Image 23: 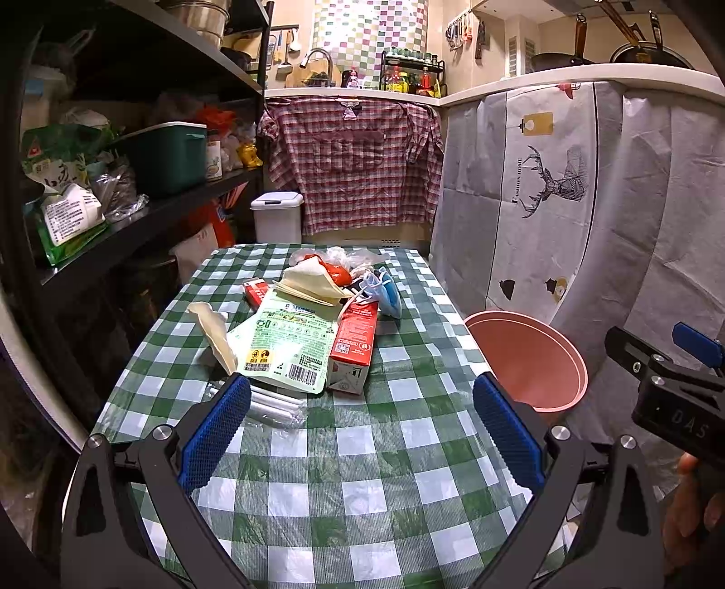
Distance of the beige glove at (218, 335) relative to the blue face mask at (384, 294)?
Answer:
0.205 meters
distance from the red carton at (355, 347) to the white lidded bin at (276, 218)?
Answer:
0.879 meters
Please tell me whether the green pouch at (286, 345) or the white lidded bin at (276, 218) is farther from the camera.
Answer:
The white lidded bin
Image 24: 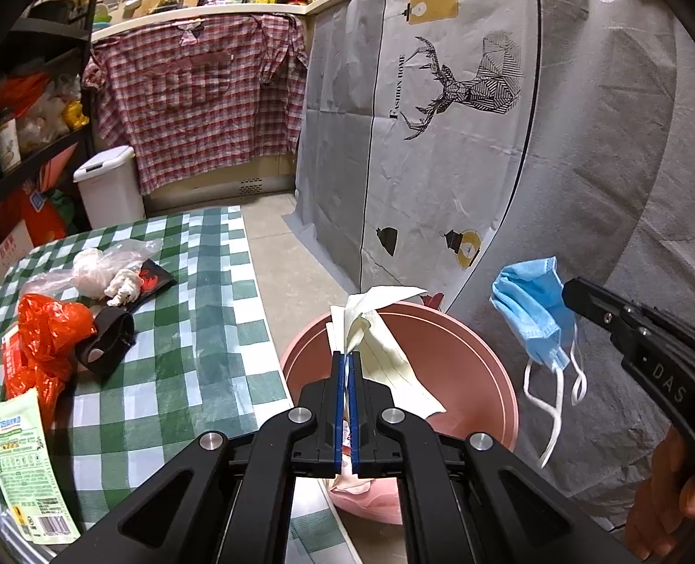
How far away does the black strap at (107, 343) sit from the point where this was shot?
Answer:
0.174 meters
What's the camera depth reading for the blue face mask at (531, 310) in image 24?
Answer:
0.154 meters
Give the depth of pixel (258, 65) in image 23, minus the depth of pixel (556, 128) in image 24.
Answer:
0.646 meters
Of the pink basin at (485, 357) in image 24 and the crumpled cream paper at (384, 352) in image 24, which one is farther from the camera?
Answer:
The pink basin
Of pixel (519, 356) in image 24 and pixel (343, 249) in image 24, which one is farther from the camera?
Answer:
Pixel (343, 249) in image 24
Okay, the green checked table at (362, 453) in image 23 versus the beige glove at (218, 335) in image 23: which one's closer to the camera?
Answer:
The green checked table
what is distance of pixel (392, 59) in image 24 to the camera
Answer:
0.388 meters
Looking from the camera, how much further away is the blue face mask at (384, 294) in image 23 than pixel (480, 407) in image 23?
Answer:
0.254 meters
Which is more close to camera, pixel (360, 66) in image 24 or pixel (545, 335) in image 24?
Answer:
Pixel (545, 335) in image 24
